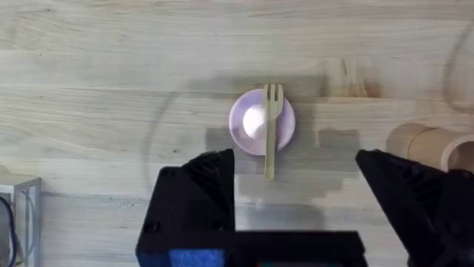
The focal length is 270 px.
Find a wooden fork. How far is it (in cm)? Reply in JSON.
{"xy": [270, 130], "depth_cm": 32.1}
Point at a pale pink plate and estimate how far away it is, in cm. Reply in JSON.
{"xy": [255, 122], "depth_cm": 33.1}
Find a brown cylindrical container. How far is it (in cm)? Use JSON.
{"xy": [432, 145], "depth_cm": 29.3}
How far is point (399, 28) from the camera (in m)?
0.316
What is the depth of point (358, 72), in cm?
32.4
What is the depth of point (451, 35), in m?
0.314
